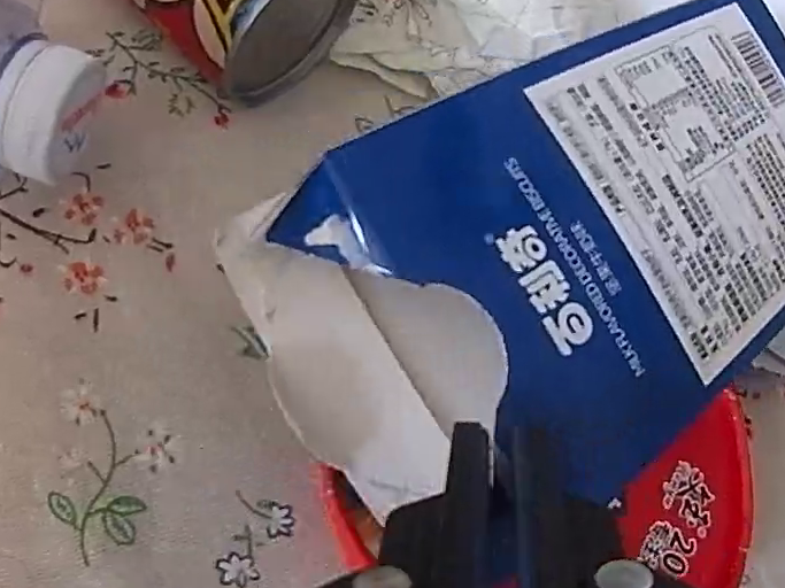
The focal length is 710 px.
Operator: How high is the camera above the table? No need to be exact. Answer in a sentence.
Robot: The camera is at 16 centimeters.
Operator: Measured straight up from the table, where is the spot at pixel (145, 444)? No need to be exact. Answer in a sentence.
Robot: It's 0 centimeters up.
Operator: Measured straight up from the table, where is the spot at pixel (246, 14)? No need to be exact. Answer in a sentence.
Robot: Its height is 4 centimeters.
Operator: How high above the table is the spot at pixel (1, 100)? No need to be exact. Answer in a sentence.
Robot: Its height is 4 centimeters.
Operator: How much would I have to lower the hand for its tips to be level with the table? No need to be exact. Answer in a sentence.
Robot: The tips are 4 centimeters up.
